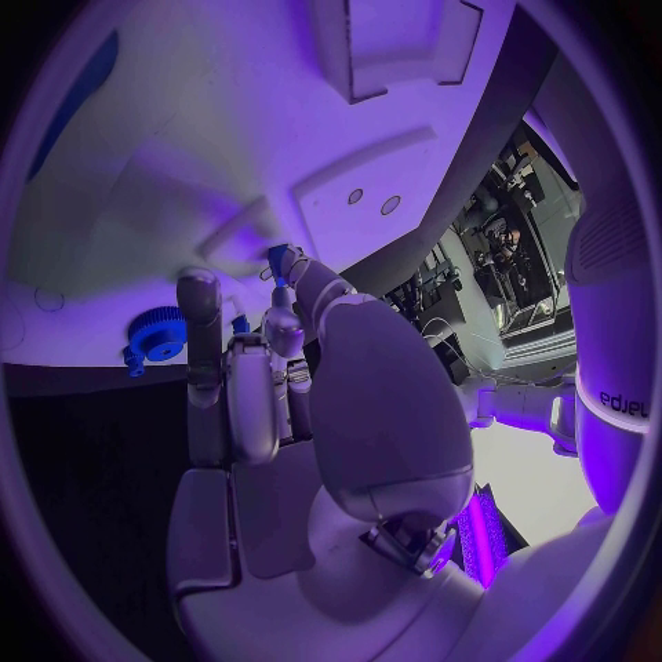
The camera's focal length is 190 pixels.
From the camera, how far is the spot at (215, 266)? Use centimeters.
It's 10.7 centimeters away.
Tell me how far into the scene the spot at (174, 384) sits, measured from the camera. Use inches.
10.5 inches.
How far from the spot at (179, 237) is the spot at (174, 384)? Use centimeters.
They're about 29.8 centimeters apart.
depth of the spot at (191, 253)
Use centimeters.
Maybe 9.3 centimeters.
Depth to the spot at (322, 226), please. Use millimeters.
That's 135 millimeters.
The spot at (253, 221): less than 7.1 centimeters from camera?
No.
